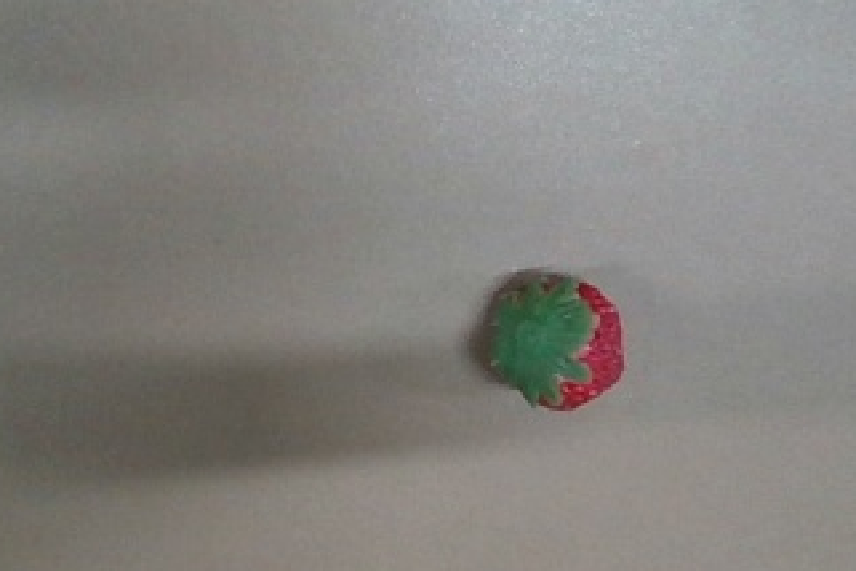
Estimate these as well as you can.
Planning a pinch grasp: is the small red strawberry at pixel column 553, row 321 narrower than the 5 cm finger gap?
Yes.
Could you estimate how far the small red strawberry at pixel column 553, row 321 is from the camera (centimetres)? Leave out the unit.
24.1
